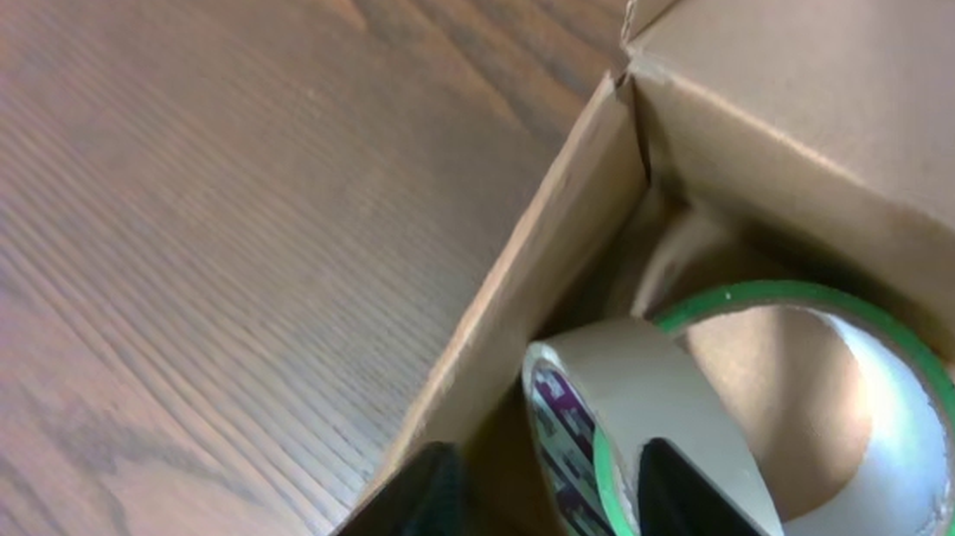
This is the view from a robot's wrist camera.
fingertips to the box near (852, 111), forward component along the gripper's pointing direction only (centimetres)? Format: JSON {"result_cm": 3.1}
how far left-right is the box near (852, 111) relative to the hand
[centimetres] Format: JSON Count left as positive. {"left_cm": -5.4}
